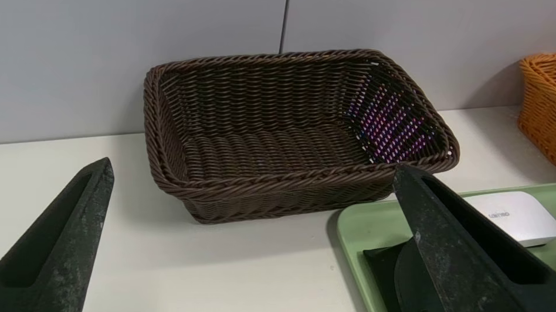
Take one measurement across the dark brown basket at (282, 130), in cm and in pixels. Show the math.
Actual size ≈ 29.8 cm
Edges: (147, 146), (440, 118)
Apparent size = √((440 - 147)² + (146 - 118)²) = 294 px
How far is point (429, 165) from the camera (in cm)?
34.6
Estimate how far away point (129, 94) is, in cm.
46.8
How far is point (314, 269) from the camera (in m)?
0.381
